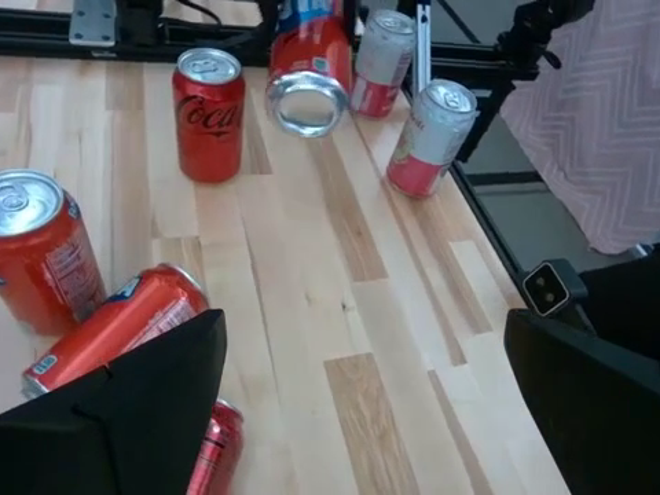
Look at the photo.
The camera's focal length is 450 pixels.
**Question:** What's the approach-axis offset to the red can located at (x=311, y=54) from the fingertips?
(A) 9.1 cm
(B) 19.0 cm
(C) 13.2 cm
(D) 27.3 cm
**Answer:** (D)

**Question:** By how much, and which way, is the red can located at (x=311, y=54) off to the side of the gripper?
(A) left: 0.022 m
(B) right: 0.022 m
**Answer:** (A)

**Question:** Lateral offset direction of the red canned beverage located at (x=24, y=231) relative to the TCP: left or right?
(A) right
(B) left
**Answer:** (B)

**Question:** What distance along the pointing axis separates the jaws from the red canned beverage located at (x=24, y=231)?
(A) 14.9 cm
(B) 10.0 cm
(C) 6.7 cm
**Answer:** (A)

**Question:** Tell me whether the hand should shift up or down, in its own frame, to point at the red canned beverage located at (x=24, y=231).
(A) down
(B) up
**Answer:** (A)

